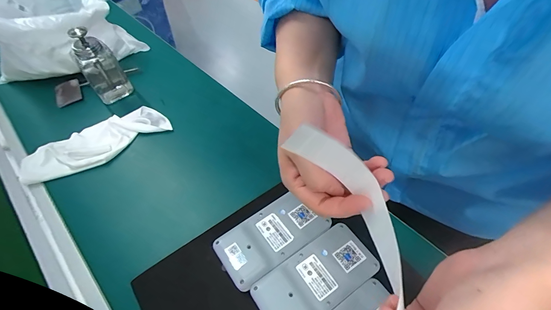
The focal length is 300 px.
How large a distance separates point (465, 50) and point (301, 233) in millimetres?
227

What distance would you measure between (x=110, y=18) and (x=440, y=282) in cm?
60.8

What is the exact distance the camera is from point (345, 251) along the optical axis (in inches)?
12.26

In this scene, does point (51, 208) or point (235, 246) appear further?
point (51, 208)

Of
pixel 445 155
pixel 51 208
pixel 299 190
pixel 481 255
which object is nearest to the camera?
pixel 481 255

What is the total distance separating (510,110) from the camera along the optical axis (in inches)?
7.40

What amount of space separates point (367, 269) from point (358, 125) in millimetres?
149

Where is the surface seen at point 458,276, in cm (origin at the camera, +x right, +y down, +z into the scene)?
(12.2, 8.1, 20.2)

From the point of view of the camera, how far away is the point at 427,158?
30.1cm

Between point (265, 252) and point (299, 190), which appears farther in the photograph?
point (265, 252)

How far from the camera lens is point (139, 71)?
53.1 centimetres

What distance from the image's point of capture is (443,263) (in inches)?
8.69

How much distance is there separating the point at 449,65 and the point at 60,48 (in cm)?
54.2

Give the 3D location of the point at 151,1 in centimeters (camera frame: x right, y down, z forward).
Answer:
(-49.6, -61.2, 120.1)

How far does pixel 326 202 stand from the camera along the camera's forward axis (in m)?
0.250

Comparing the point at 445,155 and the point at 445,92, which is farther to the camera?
the point at 445,155

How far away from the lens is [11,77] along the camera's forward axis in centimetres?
51.1

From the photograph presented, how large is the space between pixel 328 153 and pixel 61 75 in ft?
1.660

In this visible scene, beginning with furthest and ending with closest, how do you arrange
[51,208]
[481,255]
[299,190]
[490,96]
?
[51,208] > [299,190] > [481,255] > [490,96]

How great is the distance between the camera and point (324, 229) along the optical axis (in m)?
0.328

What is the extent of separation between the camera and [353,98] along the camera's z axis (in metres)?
0.314

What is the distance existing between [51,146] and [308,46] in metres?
0.377

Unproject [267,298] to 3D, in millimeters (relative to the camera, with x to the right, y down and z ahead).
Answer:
(-7, 136, 285)
